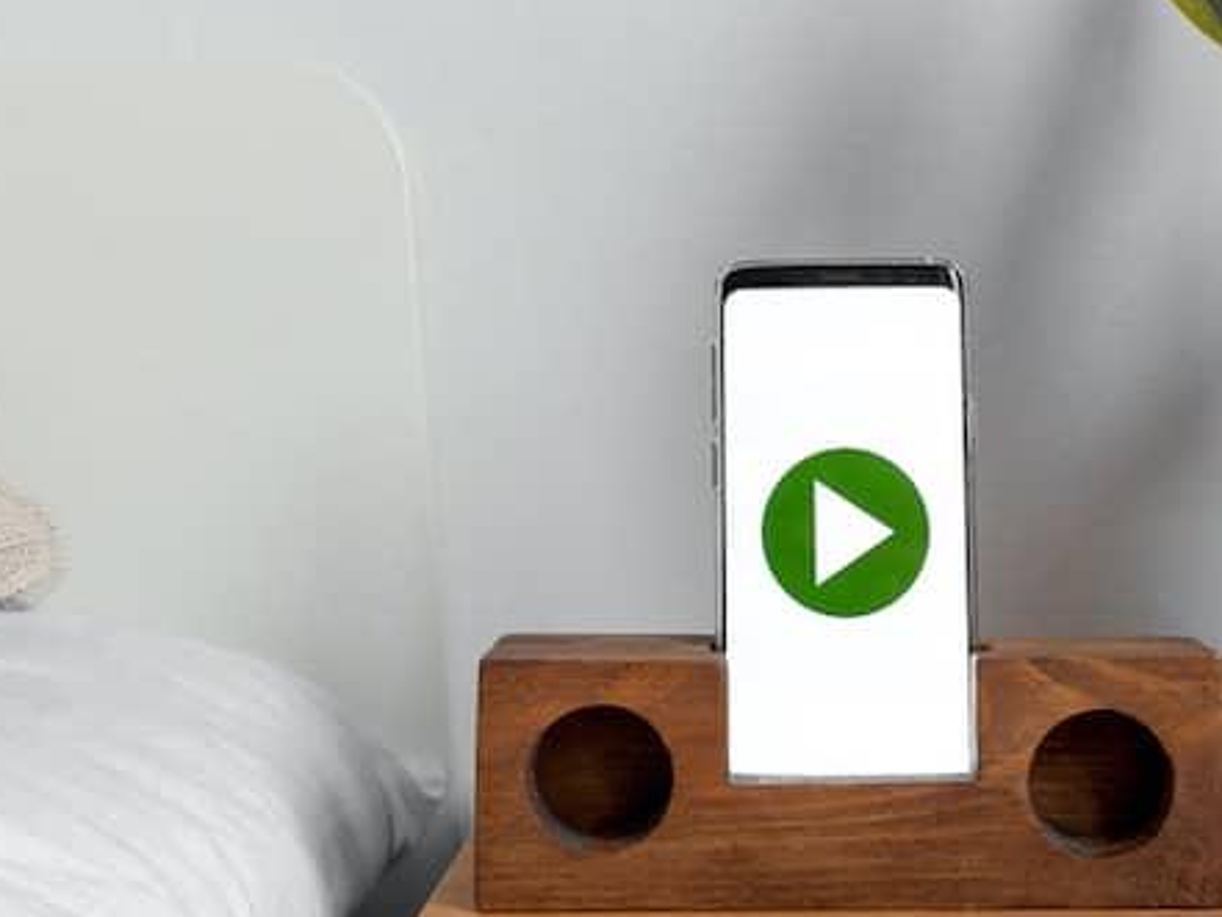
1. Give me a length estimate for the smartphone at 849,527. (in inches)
5.6 inches
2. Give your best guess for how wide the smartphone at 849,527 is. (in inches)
2.6 inches
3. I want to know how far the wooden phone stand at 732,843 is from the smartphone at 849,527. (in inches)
3.7 inches
